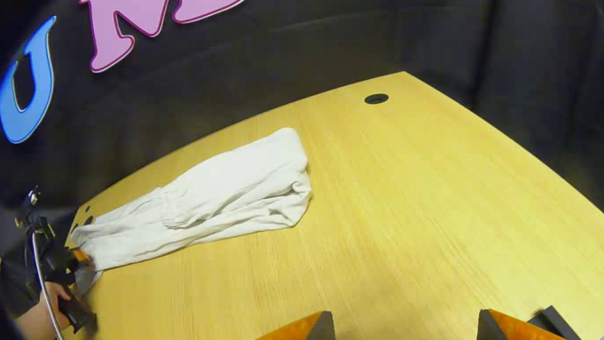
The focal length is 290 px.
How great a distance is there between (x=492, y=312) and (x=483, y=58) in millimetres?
767

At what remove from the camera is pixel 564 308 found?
0.517 feet

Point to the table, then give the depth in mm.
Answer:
(403, 225), 327 mm

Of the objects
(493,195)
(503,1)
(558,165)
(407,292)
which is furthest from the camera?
(558,165)

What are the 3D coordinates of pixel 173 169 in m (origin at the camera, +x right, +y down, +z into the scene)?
(-0.340, -0.010, 0.691)

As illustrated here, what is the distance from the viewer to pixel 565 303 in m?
0.161

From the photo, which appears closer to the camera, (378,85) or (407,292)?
(407,292)

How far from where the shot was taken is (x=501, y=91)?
1.972 ft

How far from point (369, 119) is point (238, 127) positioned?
35.8 centimetres

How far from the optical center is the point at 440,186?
354 mm

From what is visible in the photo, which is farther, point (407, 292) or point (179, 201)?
point (179, 201)

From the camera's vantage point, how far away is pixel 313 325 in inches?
4.96

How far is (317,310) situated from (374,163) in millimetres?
270

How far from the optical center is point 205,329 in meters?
0.303

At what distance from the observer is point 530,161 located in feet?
1.067

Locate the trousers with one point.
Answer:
(207,199)

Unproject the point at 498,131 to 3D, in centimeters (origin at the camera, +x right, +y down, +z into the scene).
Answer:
(33.2, -8.5, 40.3)

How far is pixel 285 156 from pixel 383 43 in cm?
43.5

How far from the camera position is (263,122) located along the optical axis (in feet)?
2.331
